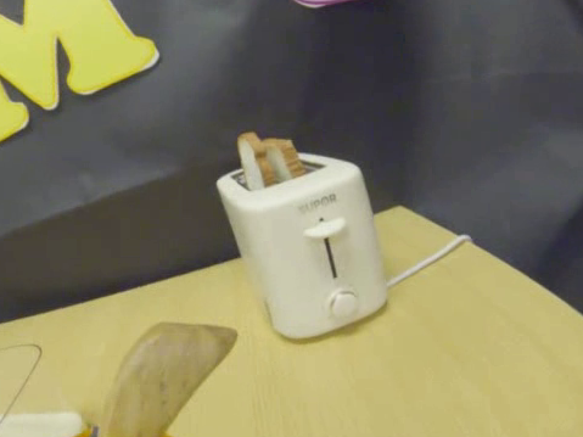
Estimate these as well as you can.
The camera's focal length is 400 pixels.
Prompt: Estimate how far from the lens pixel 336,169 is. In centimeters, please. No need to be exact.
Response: Around 37 centimeters.

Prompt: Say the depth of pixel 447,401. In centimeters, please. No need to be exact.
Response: Looks like 27 centimeters.

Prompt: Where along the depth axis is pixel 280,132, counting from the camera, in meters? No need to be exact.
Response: Looks like 0.57 meters.

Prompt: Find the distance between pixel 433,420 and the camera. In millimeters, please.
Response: Maybe 250 millimeters.

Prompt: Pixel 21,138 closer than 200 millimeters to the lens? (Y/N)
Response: N

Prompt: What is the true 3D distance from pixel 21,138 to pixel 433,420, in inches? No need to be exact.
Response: approx 26 inches

